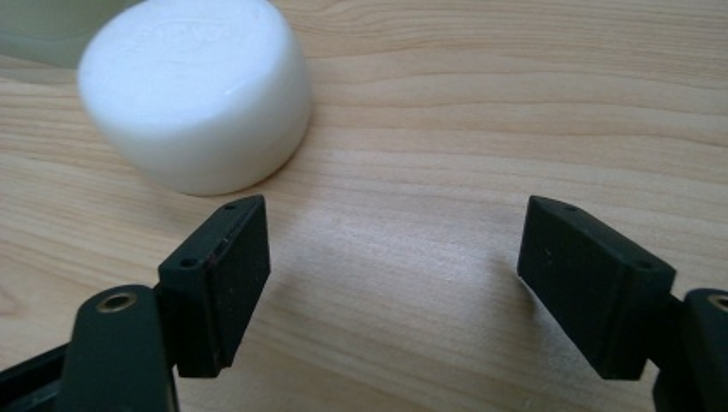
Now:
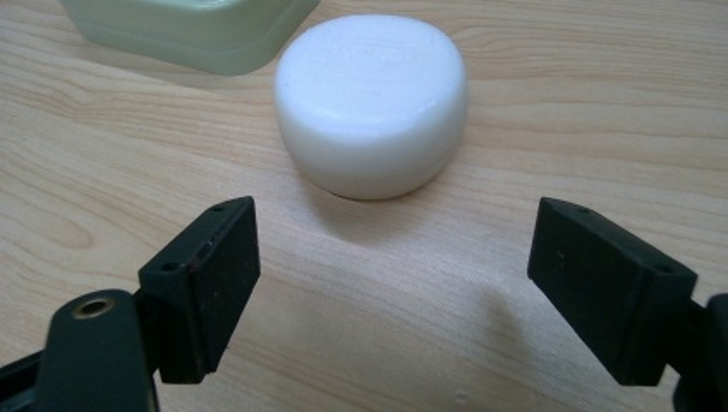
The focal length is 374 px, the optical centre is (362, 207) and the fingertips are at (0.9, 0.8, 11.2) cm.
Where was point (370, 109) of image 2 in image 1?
[175, 95]
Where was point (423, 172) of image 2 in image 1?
[259, 160]
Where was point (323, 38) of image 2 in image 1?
[138, 19]
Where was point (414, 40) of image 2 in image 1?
[236, 14]
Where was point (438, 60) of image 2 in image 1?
[259, 36]
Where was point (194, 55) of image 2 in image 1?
[31, 47]
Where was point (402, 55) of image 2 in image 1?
[220, 33]
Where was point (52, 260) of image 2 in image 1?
out of view
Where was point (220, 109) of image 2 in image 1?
[64, 106]
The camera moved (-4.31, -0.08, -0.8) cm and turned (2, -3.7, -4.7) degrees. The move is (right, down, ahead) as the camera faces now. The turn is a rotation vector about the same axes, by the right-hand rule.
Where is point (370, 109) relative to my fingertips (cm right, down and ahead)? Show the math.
In image 1: (175, 95)
Lens distortion: small
Without the rotation = (175, 95) rotated by (-2, 3.7, 4.7) degrees = (215, 99)
Shift in x = 215 - 370 = -155 px
Pixels from centre = 215 - 362 = -147 px
Depth = (focal length · move right - pixels from centre · move ahead) / shift = (374 · (-4.31) - (-147) · (-0.8)) / (-155) = (-1611.94 - 117.6) / (-155) = -1729.54 / (-155) = 11.2 cm
Right of the camera = (x - centre x) · depth / focal length = (370 - 362) · 11.2 / 374 = 0.2 cm
Down from the camera = (y - centre y) · depth / focal length = (109 - 207) · 11.2 / 374 = -2.9 cm
From the fingertips = (right, down, depth) - fingertips = (0.2, -2.9, 11.2) - (0.9, 0.8, 11.2) = (-0.7, -3.7, 0.0) cm
Between the fingers? no
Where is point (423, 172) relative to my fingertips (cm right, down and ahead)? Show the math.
In image 1: (259, 160)
Lens distortion: small
Without the rotation = (259, 160) rotated by (-2, 3.7, 4.7) degrees = (288, 167)
Shift in x = 288 - 423 = -135 px
Pixels from centre = 288 - 362 = -74 px
Depth = (focal length · move right - pixels from centre · move ahead) / shift = (374 · (-4.31) - (-74) · (-0.8)) / (-135) = (-1611.94 - 59.2) / (-135) = -1671.14 / (-135) = 12.4 cm
Right of the camera = (x - centre x) · depth / focal length = (423 - 362) · 12.4 / 374 = 2.0 cm
Down from the camera = (y - centre y) · depth / focal length = (172 - 207) · 12.4 / 374 = -1.2 cm
From the fingertips = (right, down, depth) - fingertips = (2.0, -1.2, 12.4) - (0.9, 0.8, 11.2) = (1.1, -2.0, 1.2) cm
Between the fingers? no
